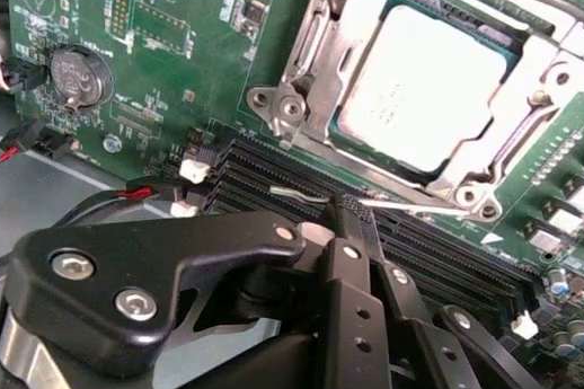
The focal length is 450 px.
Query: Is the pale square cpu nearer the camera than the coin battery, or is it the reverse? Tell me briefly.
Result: The pale square cpu is closer to the camera.
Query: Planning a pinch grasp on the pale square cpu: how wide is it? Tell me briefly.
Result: About 43 millimeters, judging by the image.
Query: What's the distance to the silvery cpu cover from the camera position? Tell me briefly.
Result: Depth: 139 millimeters.
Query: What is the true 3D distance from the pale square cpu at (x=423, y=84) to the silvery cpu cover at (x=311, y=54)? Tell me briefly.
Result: Roughly 36 millimeters.
